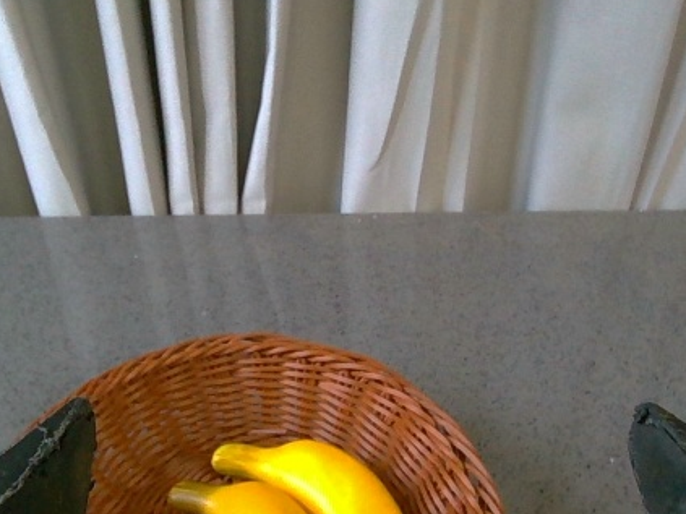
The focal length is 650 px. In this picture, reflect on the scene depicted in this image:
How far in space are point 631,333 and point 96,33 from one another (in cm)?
52.2

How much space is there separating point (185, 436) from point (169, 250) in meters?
0.261

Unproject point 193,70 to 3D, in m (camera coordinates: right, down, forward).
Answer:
(-0.134, -0.168, 0.578)

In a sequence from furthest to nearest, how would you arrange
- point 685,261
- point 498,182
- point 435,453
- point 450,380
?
point 498,182 > point 685,261 > point 450,380 > point 435,453

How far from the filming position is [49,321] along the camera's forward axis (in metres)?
0.505

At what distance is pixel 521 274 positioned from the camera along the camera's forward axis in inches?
22.39

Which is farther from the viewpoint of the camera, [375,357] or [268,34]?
[268,34]

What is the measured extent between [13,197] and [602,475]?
0.622 meters

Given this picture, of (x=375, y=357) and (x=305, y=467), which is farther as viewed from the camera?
(x=375, y=357)

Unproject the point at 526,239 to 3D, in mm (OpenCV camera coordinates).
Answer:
(173, -17, 623)

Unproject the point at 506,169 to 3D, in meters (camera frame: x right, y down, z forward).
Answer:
(0.163, -0.087, 0.658)

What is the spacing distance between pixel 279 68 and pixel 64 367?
0.304 meters

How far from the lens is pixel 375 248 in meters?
0.606

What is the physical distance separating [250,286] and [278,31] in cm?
21.5

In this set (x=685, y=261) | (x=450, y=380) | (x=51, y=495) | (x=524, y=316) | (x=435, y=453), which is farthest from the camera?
(x=685, y=261)

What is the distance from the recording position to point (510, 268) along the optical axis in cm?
57.9

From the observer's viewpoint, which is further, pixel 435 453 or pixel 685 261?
pixel 685 261

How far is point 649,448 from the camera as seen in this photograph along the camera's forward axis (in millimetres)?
97

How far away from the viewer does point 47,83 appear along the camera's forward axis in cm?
58.6

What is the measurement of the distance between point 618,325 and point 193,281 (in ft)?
1.142

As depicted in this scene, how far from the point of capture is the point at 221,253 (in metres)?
0.598

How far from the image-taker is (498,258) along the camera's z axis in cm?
59.3

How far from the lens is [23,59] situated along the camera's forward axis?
55.9cm
